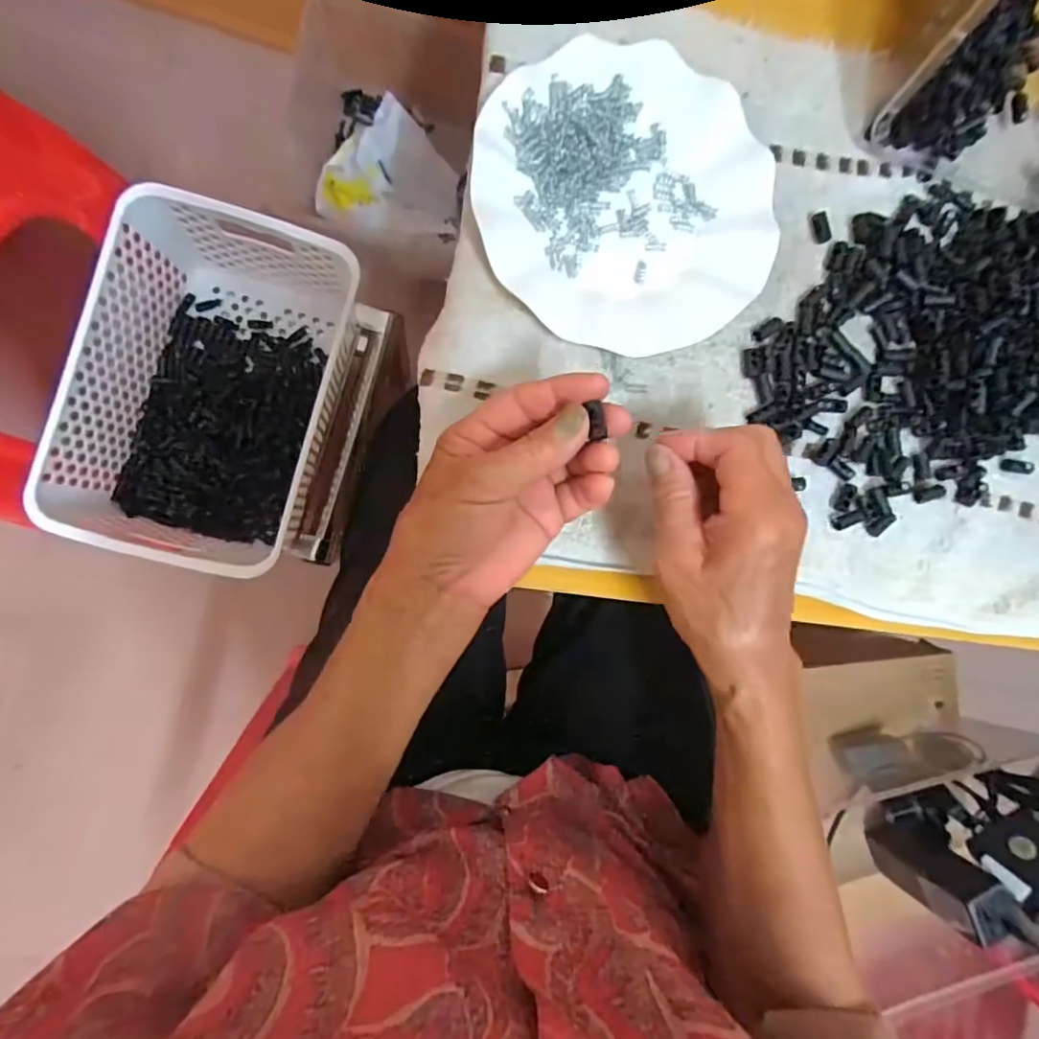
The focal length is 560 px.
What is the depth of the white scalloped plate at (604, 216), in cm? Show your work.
Edge pixels: (630, 43), (630, 358)
True size ≈ 19.2 cm
Apparent size = 358 − 43 = 315 px
Distance = focal length × true size / apparent size = 560 × 19.2 / 315 = 34.1 cm
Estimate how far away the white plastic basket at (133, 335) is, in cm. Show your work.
Edge pixels: (256, 212), (145, 558)
True size ≈ 35.1 cm
Apparent size = √((256 − 145)² + (558 − 212)²) = 363 px
Distance = focal length × true size / apparent size = 560 × 35.1 / 363 = 54.1 cm
